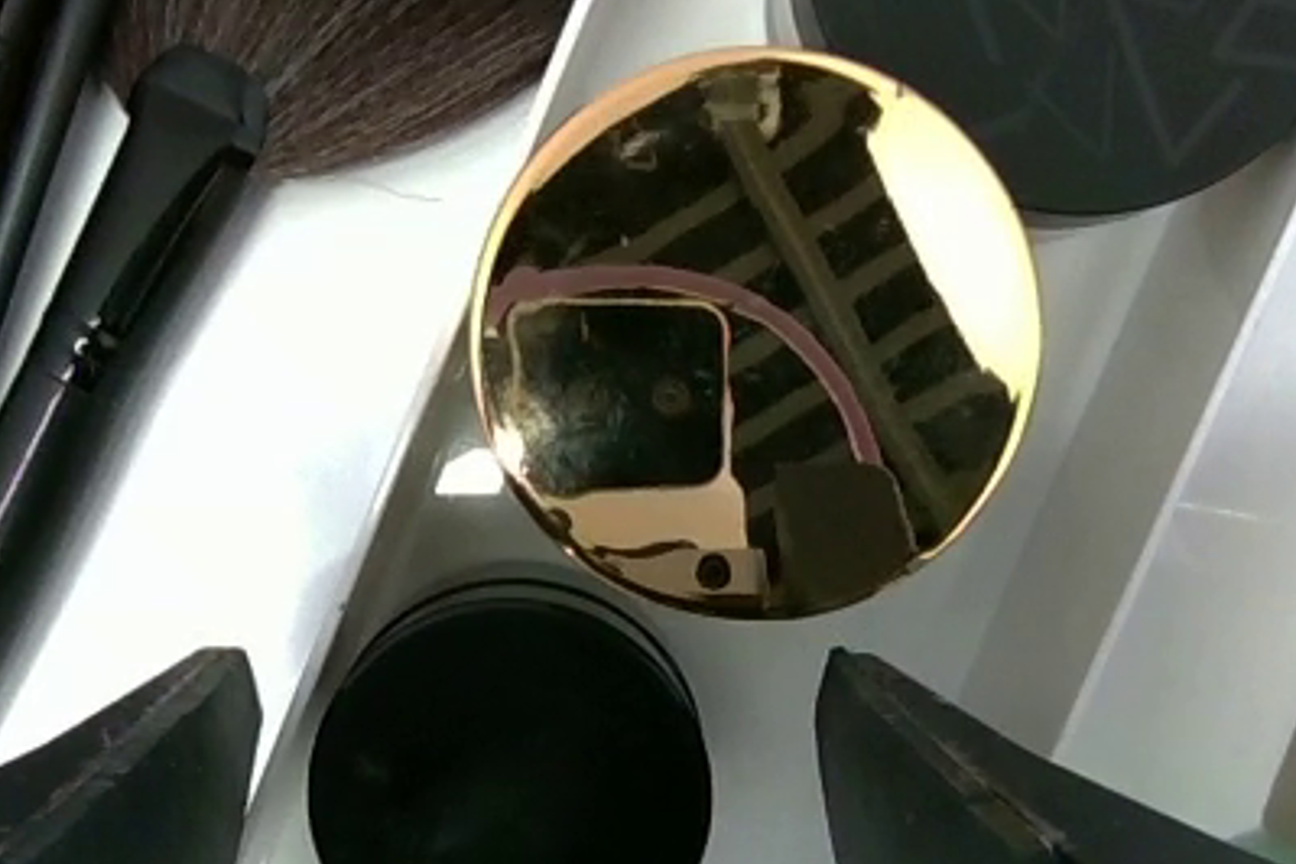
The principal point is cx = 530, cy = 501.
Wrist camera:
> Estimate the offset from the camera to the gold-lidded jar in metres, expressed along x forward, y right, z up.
[0.123, 0.022, 0.016]
